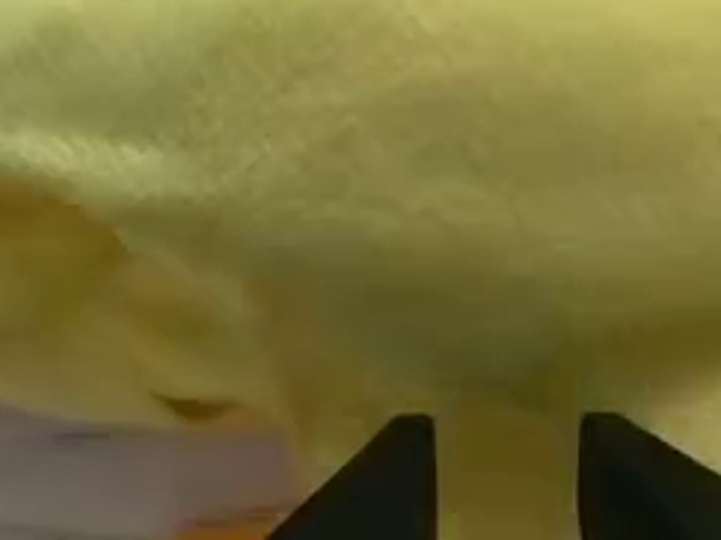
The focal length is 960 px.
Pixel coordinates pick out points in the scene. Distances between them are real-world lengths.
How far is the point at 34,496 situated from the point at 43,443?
16 mm

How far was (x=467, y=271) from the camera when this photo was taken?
0.113 m

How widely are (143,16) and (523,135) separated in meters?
0.044

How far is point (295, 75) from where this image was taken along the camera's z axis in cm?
10.8

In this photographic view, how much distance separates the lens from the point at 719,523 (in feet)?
0.244

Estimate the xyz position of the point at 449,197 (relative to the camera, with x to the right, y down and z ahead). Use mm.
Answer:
(10, -8, 110)

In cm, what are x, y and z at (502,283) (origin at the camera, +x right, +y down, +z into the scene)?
(1.7, 0.2, 11.3)

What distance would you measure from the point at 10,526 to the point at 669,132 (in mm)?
220

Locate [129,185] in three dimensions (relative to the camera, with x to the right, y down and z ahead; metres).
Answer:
(-0.027, -0.010, 0.117)

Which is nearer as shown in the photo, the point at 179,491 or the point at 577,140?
the point at 577,140

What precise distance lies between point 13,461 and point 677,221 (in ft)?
0.675

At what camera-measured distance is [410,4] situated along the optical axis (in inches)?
4.12

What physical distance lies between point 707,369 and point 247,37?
0.068 metres

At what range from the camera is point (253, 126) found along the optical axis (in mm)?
111

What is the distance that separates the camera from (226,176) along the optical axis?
0.114 m

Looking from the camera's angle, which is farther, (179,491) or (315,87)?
(179,491)

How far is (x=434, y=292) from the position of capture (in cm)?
11.5

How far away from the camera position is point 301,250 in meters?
0.115

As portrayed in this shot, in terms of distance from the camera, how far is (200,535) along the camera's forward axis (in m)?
0.256

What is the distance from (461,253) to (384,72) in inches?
0.89

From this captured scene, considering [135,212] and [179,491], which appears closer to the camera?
[135,212]
